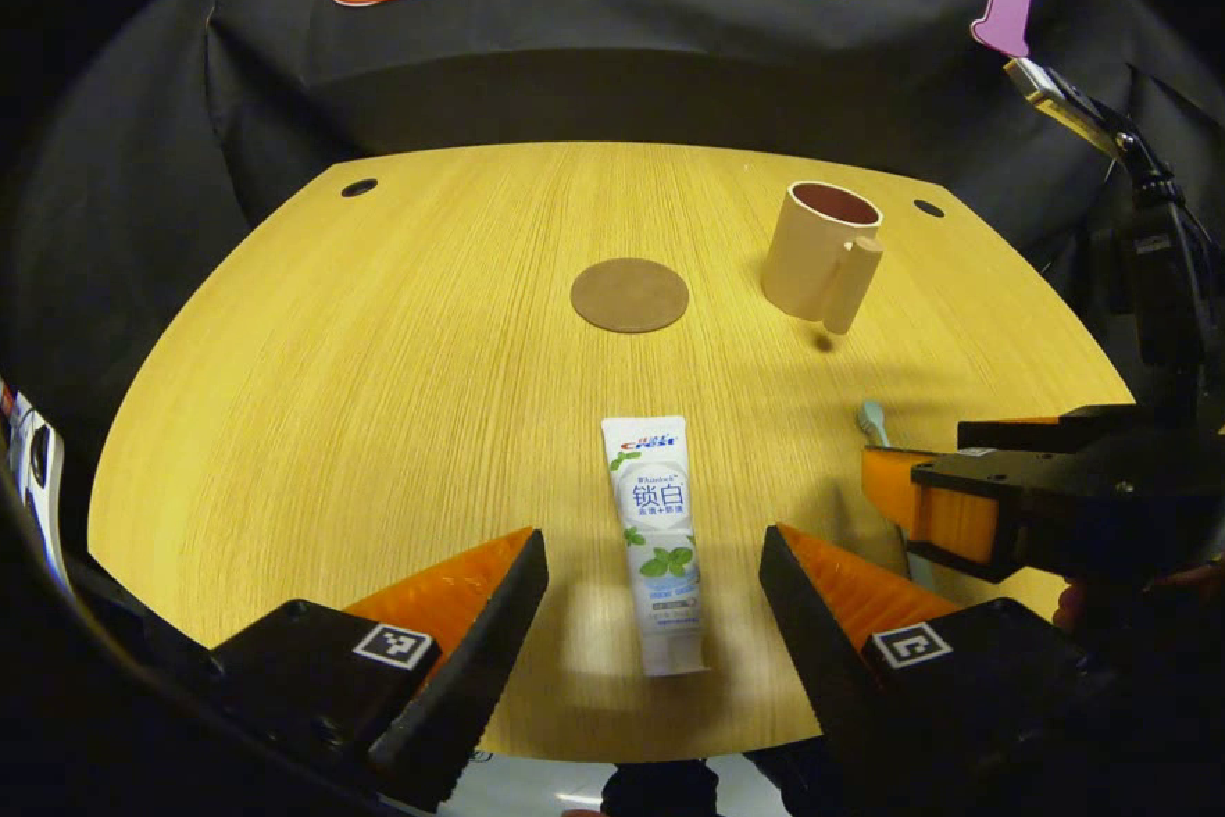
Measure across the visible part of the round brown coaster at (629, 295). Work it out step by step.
Actual span ≈ 9.0 cm
Opposite edges: (570, 295), (689, 295)
Apparent span = 689 − 570 = 119 px
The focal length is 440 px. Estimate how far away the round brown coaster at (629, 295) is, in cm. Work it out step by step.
Distance from the camera = focal length × actual span ÷ apparent span = 440 × 9.0 ÷ 119 = 33.3 cm
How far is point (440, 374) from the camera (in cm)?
26.2
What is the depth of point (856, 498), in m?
0.23
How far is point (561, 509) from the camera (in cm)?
21.3
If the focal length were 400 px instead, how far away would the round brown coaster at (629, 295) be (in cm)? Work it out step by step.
Distance from the camera = focal length × actual span ÷ apparent span = 400 × 9.0 ÷ 119 = 30.3 cm
